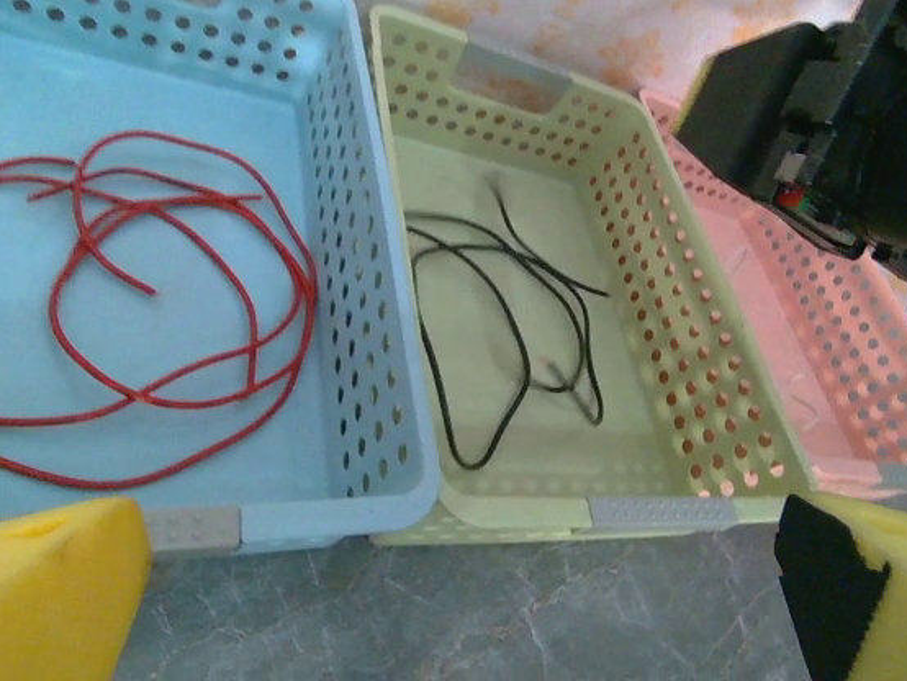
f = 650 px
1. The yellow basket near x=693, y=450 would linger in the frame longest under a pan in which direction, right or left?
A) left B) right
B) right
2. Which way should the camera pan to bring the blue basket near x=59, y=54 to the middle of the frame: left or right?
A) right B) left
B) left
